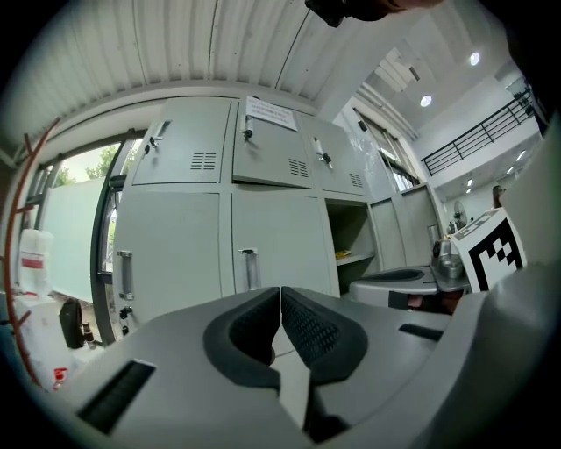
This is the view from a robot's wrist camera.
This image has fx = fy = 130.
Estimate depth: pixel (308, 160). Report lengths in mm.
~457 mm
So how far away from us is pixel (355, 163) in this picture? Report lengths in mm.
~564 mm
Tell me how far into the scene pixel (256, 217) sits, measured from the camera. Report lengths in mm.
~331 mm
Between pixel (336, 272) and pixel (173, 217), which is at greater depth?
pixel (336, 272)
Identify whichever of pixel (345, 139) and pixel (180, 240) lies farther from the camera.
pixel (345, 139)
